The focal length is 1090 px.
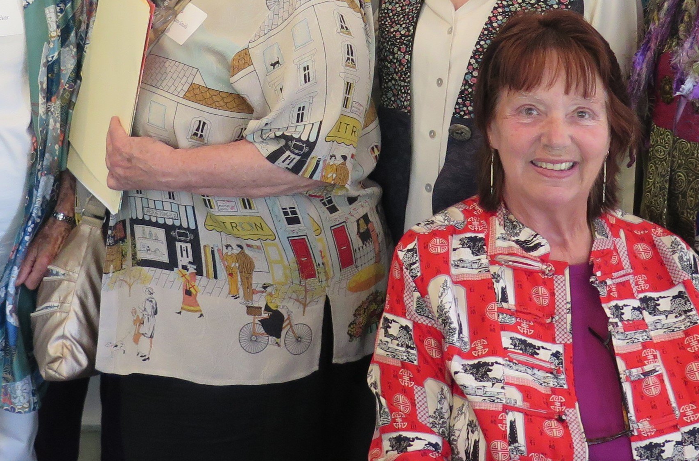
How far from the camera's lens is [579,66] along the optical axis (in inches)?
67.7

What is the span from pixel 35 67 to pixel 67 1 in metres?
0.16

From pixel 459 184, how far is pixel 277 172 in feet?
1.26

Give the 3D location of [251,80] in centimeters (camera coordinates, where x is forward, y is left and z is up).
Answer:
(174, 16, 24)

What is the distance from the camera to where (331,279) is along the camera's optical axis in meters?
1.90

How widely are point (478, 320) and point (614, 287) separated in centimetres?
21

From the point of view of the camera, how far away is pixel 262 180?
5.75 ft

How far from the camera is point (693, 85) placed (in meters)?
1.83

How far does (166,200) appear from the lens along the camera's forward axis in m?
1.86

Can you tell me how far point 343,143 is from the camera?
1.77 metres

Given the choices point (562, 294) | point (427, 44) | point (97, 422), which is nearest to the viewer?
point (562, 294)

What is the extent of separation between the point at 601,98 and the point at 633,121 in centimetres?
9

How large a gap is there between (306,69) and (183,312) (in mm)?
471

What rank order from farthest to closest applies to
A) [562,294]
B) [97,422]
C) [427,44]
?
[97,422], [427,44], [562,294]

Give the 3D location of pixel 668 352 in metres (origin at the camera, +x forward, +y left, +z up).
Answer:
(1.70, -0.47, -0.18)

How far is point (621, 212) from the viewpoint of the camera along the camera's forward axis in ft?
5.92

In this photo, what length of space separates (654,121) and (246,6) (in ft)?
2.47

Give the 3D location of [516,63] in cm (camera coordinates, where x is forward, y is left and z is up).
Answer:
(172, -26, 26)

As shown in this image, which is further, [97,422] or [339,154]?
[97,422]

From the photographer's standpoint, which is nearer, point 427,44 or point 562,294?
point 562,294

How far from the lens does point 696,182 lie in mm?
1887

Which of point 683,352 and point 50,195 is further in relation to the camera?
point 50,195

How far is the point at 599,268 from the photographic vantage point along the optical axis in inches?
67.5
